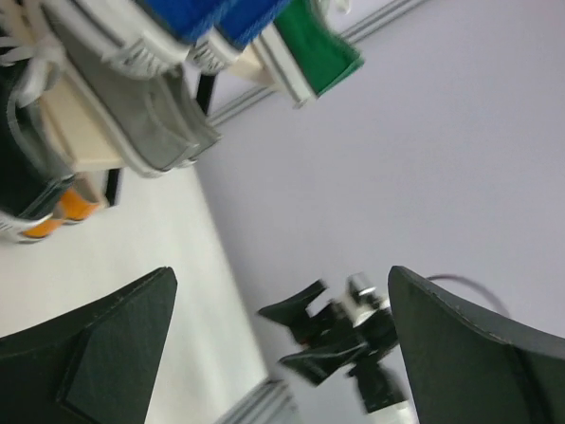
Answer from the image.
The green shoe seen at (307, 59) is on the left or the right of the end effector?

right

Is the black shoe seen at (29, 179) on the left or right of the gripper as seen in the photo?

left

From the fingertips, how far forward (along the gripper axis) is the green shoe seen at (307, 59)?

0.254 m

